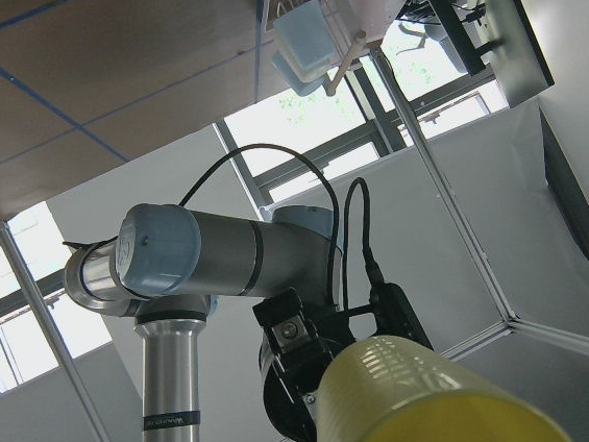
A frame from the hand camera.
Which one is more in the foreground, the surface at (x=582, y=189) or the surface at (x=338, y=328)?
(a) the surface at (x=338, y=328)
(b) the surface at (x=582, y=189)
(a)

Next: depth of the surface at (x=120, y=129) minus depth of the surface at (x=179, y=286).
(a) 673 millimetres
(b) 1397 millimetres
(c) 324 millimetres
(a)

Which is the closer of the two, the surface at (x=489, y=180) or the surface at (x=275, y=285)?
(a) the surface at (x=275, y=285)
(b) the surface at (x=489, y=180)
(a)

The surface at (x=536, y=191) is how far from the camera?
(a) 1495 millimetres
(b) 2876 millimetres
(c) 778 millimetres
(b)

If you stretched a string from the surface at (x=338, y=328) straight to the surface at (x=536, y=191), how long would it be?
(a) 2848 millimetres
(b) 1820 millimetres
(a)

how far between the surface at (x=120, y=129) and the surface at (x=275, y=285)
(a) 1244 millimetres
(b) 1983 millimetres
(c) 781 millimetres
(c)

